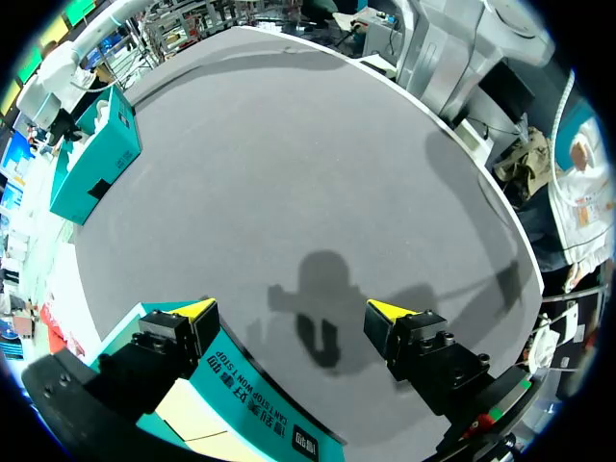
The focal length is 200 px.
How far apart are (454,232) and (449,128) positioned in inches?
11.24

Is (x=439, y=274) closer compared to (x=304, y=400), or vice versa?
(x=304, y=400)

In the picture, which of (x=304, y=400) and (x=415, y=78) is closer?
(x=304, y=400)

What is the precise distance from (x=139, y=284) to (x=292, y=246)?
1.001 feet

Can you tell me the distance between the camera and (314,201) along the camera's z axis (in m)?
0.316

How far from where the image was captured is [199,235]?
1.008 feet

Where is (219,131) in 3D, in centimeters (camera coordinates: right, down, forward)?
(-16.9, -20.6, 36.4)

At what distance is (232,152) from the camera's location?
13.65 inches

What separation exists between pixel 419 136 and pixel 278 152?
0.990ft

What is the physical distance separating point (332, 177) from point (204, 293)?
278 mm

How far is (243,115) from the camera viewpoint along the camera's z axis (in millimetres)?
374

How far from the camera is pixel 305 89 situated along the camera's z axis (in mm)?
391

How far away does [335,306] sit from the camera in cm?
27.4

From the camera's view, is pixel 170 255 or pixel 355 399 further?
pixel 170 255

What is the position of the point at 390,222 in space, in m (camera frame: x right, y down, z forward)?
(0.142, -0.012, 0.304)

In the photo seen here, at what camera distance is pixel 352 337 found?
0.261 metres

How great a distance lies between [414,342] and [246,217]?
0.289 meters

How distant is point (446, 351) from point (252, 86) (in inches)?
22.18

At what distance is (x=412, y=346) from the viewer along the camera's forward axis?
2.45 inches

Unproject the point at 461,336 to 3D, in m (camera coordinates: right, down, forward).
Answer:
(0.291, 0.192, 0.245)

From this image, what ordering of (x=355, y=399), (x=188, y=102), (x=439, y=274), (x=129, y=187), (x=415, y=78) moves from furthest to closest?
1. (x=415, y=78)
2. (x=188, y=102)
3. (x=129, y=187)
4. (x=439, y=274)
5. (x=355, y=399)

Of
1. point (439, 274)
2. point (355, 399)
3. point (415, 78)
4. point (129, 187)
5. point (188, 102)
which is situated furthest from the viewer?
point (415, 78)

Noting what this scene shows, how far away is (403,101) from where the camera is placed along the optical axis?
0.384 meters
